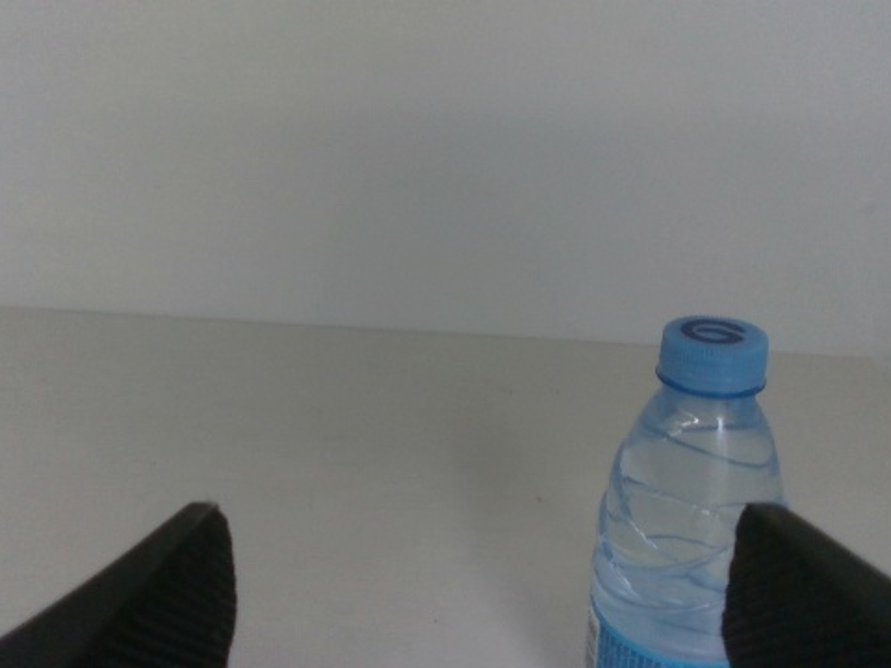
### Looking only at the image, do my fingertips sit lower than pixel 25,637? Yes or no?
No.

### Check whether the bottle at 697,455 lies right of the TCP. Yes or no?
Yes

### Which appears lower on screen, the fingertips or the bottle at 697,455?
In the photo, the fingertips appear lower than the bottle at 697,455.

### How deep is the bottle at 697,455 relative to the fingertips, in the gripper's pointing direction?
Estimated 12.0 centimetres.

